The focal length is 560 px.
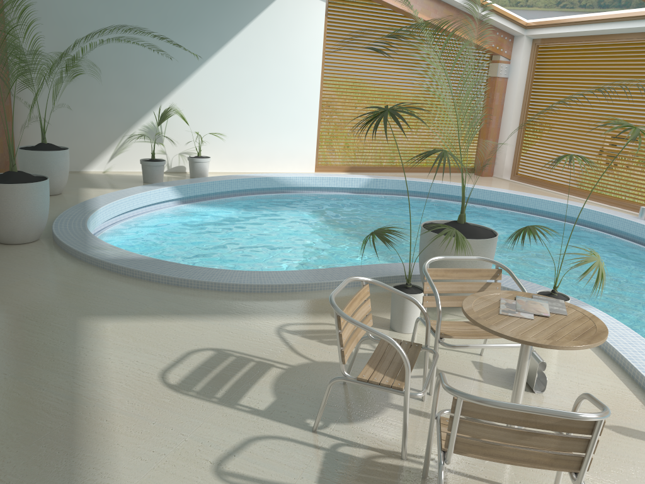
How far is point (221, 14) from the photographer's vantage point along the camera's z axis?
994 centimetres

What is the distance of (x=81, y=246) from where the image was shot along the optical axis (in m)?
5.50

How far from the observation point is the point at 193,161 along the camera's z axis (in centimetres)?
987

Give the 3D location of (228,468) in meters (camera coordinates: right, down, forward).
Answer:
(-0.44, 1.07, 2.64)

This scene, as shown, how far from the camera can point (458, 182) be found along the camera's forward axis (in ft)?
38.4

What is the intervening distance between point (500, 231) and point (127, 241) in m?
5.54

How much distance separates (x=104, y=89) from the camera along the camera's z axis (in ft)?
31.3

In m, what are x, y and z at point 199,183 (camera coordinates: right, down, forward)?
(-2.02, -0.97, 9.22)

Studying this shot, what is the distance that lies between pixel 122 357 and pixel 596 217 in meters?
8.23

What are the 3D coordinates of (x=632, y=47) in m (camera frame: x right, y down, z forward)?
(5.53, -3.47, 9.96)

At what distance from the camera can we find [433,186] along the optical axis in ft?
36.0

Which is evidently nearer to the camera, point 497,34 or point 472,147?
point 497,34

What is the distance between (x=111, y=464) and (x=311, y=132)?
922cm

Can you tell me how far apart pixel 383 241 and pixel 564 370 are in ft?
5.01

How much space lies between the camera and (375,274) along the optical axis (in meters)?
5.29

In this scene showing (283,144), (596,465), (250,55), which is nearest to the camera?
(596,465)

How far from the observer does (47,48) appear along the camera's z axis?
29.8 feet

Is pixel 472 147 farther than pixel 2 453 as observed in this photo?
Yes

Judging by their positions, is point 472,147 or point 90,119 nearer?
point 90,119

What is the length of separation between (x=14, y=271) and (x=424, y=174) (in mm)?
9238

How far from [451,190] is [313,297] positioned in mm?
6740

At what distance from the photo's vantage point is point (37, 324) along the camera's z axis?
395 centimetres

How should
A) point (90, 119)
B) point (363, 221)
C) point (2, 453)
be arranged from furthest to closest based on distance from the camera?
point (90, 119), point (363, 221), point (2, 453)
